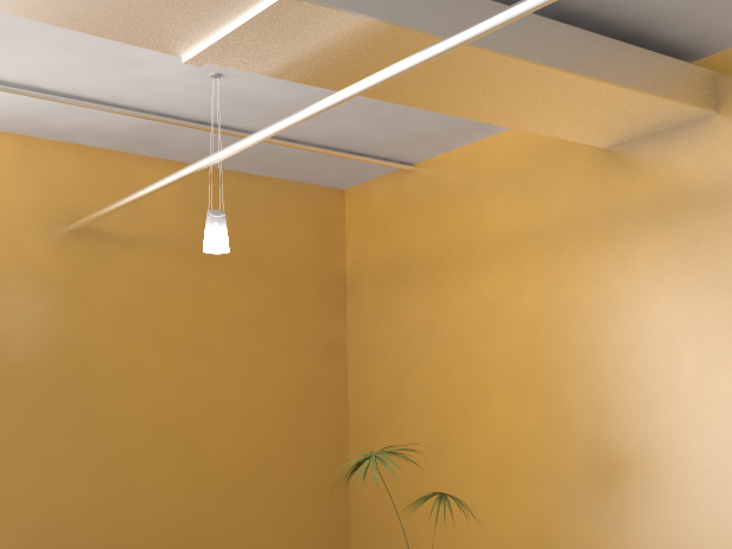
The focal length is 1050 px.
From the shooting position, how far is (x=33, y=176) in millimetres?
8734

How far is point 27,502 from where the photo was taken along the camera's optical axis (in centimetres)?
828

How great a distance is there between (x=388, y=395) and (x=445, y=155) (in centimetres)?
223

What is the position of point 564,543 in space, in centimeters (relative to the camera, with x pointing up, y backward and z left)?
(-201, -768, -148)

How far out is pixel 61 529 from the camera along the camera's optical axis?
27.5 ft

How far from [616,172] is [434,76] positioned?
210 cm

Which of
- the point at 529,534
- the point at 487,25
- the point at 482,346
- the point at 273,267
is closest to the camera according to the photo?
the point at 487,25

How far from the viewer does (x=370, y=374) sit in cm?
989

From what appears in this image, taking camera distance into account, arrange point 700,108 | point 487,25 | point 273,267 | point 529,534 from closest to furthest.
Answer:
1. point 487,25
2. point 700,108
3. point 529,534
4. point 273,267

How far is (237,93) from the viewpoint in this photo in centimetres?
777

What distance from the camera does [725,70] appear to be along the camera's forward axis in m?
6.91

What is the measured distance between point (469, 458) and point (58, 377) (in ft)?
11.0

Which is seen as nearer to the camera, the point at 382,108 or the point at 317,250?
the point at 382,108

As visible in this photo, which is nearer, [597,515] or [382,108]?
[597,515]

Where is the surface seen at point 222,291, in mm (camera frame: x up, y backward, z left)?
(-154, -9547, 1272)

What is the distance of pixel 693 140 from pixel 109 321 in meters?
4.88

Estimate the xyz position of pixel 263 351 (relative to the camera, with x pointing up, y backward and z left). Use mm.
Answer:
(-708, -9696, 925)

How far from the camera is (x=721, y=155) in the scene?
6.86m

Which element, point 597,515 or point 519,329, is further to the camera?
point 519,329

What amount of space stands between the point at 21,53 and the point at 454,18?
302 centimetres

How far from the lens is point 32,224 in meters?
8.66

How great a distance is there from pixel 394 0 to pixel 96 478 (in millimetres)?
4991

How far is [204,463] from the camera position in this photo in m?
9.18
